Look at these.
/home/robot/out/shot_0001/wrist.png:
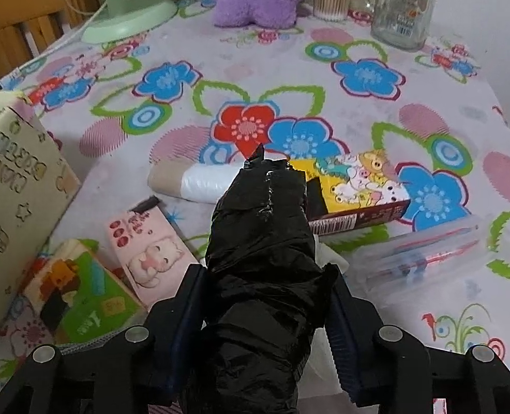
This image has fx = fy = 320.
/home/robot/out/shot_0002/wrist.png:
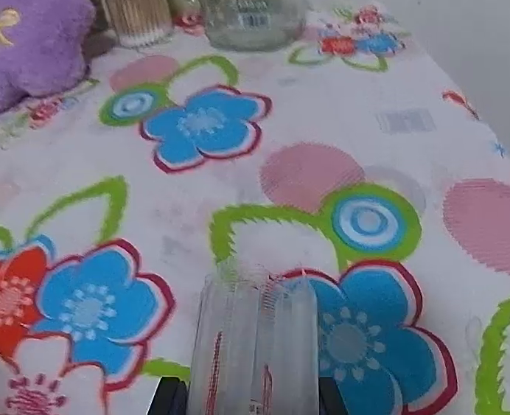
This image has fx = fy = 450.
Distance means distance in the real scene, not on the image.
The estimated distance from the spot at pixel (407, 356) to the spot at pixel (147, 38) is 359mm.
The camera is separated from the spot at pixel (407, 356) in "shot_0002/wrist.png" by 159mm.
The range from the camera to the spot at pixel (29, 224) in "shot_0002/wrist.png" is 239mm.
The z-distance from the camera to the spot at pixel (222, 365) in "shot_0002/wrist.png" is 110mm.
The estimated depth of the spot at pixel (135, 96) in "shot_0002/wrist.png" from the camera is 326mm.
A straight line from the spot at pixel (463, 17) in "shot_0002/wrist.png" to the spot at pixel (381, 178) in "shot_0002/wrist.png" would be 391mm long.
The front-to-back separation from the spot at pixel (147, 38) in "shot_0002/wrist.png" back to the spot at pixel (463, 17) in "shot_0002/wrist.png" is 88mm.
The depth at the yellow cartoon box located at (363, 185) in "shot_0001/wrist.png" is 195mm.
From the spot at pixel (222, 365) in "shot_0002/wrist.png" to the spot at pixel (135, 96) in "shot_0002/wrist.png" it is 262mm.
